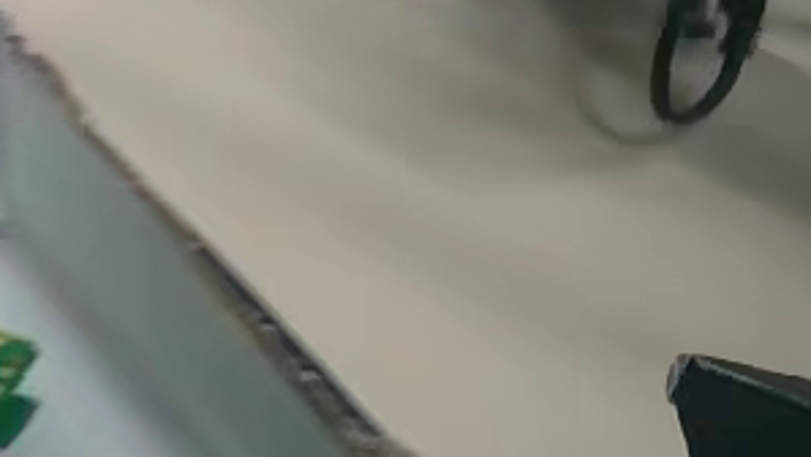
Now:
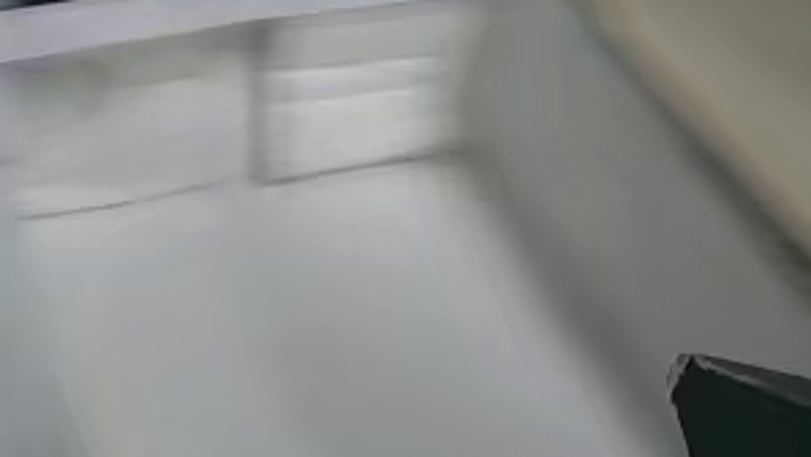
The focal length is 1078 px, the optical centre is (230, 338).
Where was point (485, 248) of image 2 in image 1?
[47, 337]
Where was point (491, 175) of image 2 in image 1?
[45, 257]
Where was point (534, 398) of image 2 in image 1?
out of view
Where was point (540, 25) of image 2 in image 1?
[42, 114]
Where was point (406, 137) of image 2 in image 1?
out of view
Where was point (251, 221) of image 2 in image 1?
out of view
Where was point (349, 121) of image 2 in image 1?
out of view
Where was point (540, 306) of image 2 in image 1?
[102, 392]
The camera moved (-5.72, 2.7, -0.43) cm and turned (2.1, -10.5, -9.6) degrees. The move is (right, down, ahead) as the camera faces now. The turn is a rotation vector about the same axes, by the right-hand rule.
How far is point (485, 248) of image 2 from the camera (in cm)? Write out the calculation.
Same point in image 1: (47, 337)
Lens distortion: small
With the camera's turn undone = (47, 337) rotated by (-2.1, 10.5, 9.6) degrees = (245, 363)
Disparity in x = 245 - 485 = -240 px
Pixels from centre = 245 - 230 = 15 px
Depth = (focal length × move right - pixels from centre × move ahead) / disparity = (1078 × (-5.72) - 15 × (-0.43)) / (-240) = (-6166.16 - (-6.45)) / (-240) = -6159.71 / (-240) = 25.7 cm
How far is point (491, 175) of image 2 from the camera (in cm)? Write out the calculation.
Same point in image 1: (45, 257)
Lens distortion: small
With the camera's turn undone = (45, 257) rotated by (-2.1, 10.5, 9.6) degrees = (256, 285)
Disparity in x = 256 - 491 = -235 px
Pixels from centre = 256 - 230 = 26 px
Depth = (focal length × move right - pixels from centre × move ahead) / disparity = (1078 × (-5.72) - 26 × (-0.43)) / (-235) = (-6166.16 - (-11.18)) / (-235) = -6154.98 / (-235) = 26.2 cm
